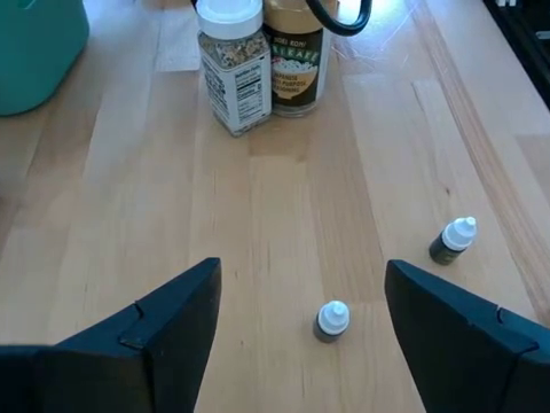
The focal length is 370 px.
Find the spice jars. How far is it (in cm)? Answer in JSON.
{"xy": [232, 63], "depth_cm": 26.4}
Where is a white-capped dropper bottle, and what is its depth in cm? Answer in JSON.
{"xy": [331, 319], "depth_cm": 21.2}
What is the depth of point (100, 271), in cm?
26.7
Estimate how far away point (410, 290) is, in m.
0.089
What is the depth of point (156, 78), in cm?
37.0
